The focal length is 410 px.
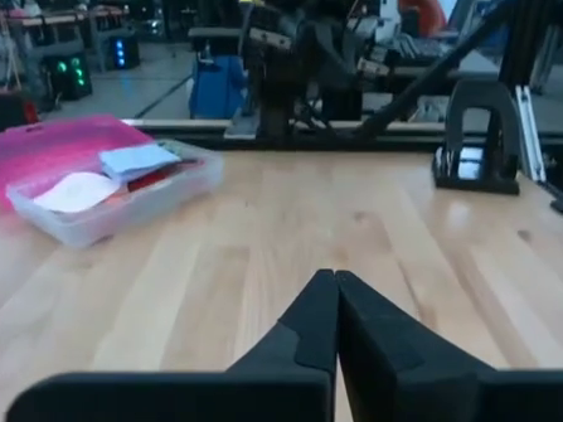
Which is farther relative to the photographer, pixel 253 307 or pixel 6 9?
pixel 6 9

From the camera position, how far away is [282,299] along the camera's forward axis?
1.090ft

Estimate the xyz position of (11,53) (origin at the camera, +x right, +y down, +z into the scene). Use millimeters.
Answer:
(-2353, -1375, 3665)

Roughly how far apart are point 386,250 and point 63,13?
4815mm

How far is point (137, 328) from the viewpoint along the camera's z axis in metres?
0.305

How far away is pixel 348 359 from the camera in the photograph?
0.086 metres

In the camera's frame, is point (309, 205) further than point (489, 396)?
Yes

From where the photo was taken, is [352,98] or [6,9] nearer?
[352,98]

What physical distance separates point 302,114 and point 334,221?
28.3cm

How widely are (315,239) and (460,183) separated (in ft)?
0.762

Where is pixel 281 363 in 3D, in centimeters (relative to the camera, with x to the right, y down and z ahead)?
(0.0, 2.3, 6.0)

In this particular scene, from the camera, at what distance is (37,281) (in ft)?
1.172

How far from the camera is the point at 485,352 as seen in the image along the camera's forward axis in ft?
0.905

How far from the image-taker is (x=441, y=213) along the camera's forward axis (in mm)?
462

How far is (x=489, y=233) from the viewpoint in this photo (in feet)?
1.386

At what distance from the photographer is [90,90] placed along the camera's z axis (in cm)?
424.9

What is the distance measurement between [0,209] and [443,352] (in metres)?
0.541

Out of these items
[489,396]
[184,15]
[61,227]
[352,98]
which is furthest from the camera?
[184,15]

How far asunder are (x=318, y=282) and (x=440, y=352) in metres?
0.039

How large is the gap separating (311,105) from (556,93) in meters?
4.720

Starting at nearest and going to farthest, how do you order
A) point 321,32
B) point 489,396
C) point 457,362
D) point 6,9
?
point 489,396, point 457,362, point 321,32, point 6,9

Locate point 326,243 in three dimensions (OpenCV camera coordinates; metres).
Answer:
(0.046, 0.033, 0.408)

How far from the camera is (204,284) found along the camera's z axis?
1.151 ft
